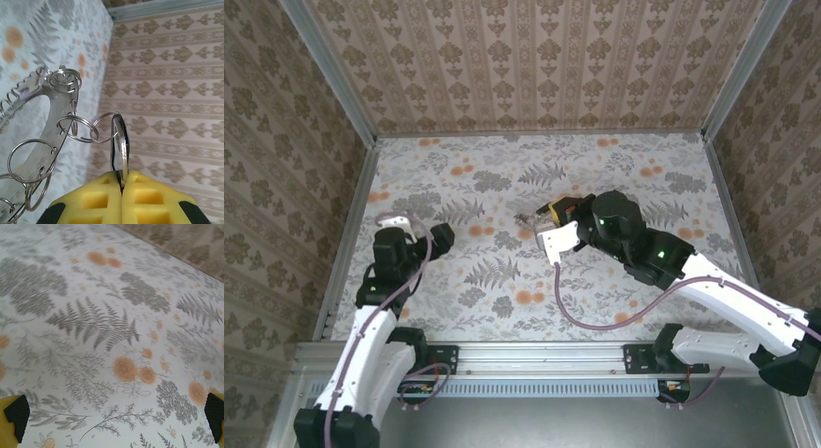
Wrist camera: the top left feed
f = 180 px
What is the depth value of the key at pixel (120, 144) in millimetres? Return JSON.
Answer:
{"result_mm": 82}
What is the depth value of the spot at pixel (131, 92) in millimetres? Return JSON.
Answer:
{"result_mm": 714}
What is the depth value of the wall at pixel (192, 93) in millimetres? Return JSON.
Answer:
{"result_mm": 622}
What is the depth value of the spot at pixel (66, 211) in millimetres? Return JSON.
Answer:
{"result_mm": 61}
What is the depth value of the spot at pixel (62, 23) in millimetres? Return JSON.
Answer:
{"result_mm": 502}
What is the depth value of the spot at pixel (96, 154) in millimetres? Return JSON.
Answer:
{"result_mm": 697}
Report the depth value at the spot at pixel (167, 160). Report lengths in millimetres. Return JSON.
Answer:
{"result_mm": 594}
